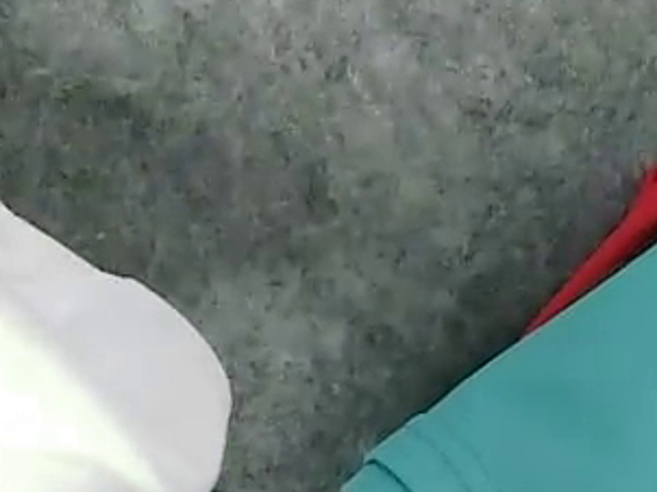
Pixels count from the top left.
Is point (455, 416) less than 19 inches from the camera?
yes
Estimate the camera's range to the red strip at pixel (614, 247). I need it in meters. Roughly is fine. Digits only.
0.29
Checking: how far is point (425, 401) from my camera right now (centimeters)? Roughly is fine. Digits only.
29
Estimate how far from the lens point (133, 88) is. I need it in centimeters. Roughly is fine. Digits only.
26
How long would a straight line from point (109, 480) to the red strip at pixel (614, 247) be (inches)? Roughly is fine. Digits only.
8
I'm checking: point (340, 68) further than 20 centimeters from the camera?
yes
